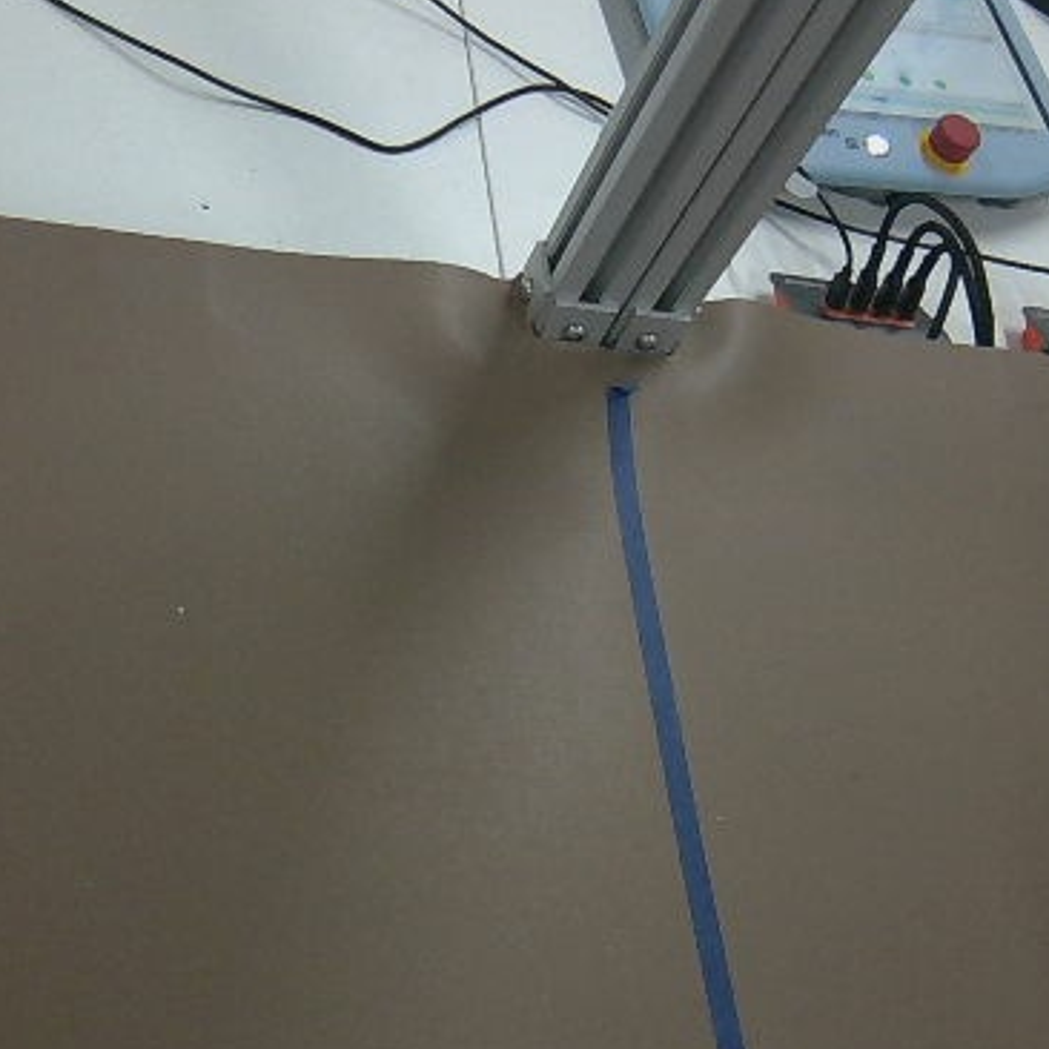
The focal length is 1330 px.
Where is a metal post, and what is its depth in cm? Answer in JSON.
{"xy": [720, 121], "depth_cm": 44.2}
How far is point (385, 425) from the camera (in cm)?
49.5
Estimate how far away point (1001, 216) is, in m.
0.854
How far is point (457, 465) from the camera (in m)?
0.498
